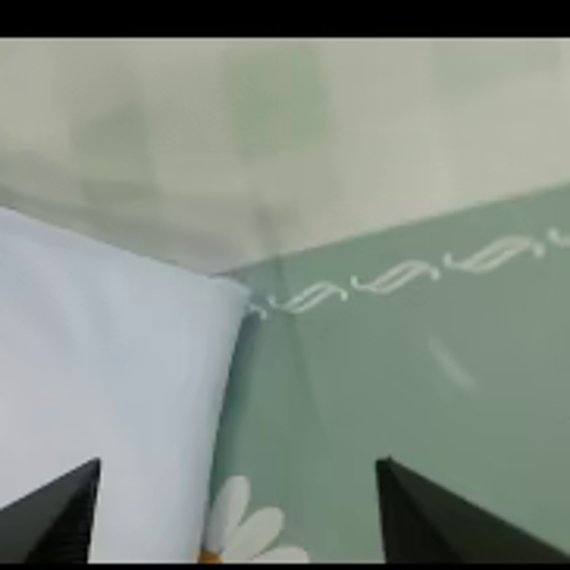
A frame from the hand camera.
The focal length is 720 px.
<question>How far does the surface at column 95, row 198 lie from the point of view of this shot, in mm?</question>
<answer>326 millimetres.</answer>
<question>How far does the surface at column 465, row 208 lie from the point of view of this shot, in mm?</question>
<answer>267 millimetres.</answer>
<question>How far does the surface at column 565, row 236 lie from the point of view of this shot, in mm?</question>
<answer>256 millimetres.</answer>
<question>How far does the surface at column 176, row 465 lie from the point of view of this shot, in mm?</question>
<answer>319 millimetres.</answer>
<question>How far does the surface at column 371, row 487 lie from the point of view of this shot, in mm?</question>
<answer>288 millimetres.</answer>
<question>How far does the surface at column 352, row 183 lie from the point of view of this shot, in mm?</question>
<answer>282 millimetres.</answer>
